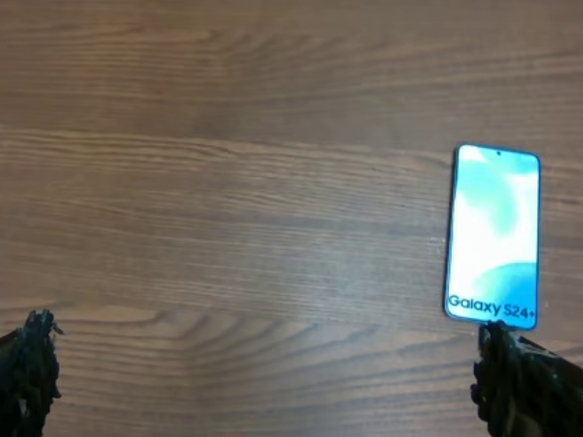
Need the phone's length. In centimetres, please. 15.5 centimetres
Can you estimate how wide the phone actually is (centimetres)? 7.8 centimetres
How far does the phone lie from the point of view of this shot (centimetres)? 37.8 centimetres
